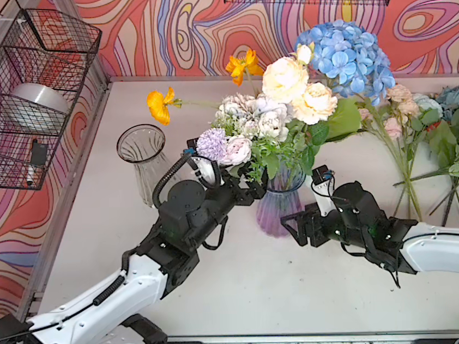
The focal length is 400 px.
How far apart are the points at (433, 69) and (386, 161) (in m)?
0.42
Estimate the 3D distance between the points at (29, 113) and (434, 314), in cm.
88.6
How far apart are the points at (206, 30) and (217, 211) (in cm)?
64.1
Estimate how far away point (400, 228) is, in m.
0.67
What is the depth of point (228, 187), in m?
0.70
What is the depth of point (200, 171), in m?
0.69
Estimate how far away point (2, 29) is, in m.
0.79
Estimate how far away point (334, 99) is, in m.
0.67
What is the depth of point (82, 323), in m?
0.46
